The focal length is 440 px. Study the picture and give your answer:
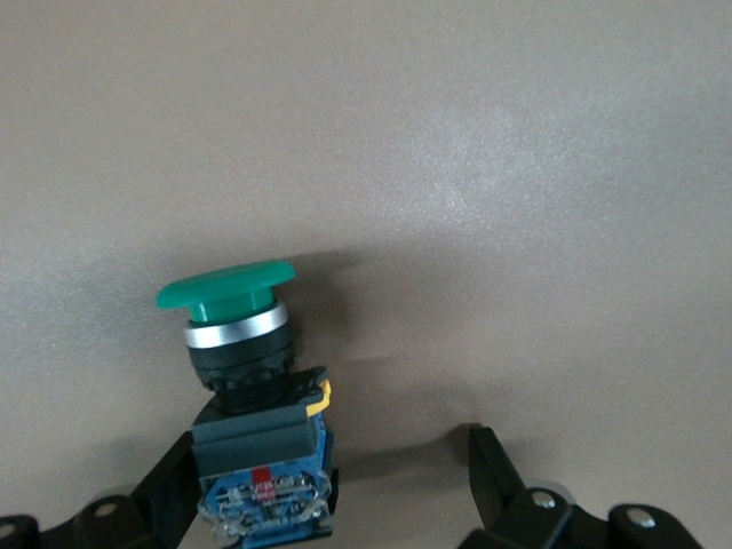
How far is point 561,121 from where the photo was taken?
13.7 centimetres

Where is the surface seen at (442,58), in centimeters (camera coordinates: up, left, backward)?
(6.7, -2.3, -13.6)

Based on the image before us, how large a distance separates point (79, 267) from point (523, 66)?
0.157 meters

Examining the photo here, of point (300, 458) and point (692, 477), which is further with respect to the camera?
point (692, 477)

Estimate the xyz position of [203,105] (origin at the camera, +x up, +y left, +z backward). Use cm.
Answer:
(5.4, 5.3, -14.0)

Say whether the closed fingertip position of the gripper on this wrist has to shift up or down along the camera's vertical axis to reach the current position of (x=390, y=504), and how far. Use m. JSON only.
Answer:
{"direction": "down", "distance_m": 0.018}

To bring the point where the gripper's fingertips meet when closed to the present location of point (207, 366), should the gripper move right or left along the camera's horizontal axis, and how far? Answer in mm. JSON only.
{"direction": "left", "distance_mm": 35}

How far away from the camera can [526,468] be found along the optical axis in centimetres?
14.7

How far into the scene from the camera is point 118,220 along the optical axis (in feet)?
0.474

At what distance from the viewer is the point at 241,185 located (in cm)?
14.2

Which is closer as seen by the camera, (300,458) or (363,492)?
(300,458)

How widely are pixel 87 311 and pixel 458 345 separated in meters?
0.124

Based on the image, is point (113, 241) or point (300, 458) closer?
point (300, 458)

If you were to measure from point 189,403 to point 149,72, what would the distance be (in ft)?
0.357

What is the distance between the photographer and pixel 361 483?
150 millimetres

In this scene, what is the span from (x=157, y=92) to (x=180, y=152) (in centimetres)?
2.0

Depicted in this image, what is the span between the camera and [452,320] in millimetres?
143

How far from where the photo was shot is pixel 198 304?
0.126m

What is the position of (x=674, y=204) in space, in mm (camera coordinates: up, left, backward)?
(23, -96, -138)

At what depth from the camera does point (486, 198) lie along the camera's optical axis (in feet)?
0.458

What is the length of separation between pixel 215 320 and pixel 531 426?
0.106m

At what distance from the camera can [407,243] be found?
0.465ft

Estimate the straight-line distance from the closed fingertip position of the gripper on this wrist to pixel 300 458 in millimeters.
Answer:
41

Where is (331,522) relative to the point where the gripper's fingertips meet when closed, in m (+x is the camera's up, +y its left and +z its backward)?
(-0.012, 0.000, 0.036)

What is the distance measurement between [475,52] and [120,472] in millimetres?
182
